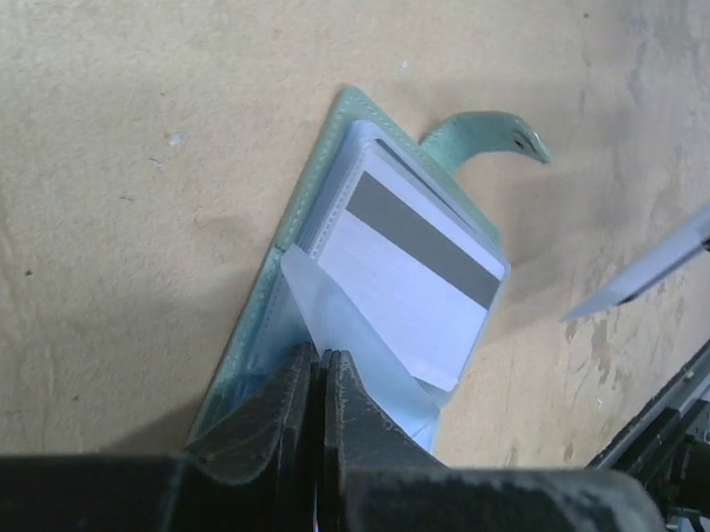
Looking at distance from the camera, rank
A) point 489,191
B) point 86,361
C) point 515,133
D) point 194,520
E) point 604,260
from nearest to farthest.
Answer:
point 194,520
point 86,361
point 515,133
point 489,191
point 604,260

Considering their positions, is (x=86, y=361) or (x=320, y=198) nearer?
(x=86, y=361)

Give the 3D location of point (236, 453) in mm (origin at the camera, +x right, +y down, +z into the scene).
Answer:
(-17, 27, 73)

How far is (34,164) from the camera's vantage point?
106 mm

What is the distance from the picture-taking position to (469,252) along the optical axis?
19.6cm

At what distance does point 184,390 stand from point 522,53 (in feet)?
0.678

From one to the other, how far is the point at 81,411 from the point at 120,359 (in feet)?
0.047

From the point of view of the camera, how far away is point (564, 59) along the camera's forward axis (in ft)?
0.867

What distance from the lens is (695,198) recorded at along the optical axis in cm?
46.0

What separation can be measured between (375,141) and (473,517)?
0.145 meters

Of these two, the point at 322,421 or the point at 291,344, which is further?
the point at 291,344

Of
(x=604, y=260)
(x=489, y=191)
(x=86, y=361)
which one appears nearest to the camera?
(x=86, y=361)

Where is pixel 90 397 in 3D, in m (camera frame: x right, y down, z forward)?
(-0.062, 0.031, 0.118)

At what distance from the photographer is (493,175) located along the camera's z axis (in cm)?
22.8

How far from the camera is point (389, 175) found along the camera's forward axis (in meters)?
0.166

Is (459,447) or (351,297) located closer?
(351,297)

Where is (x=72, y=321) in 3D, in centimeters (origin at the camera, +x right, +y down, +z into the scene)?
(-6.4, 1.3, 11.4)

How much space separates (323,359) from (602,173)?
255 millimetres

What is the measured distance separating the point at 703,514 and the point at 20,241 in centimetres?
54.4

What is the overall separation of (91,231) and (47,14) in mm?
46

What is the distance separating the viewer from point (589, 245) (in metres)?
0.308

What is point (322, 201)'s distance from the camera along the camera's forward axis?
0.157 metres

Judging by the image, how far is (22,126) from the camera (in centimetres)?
10.4
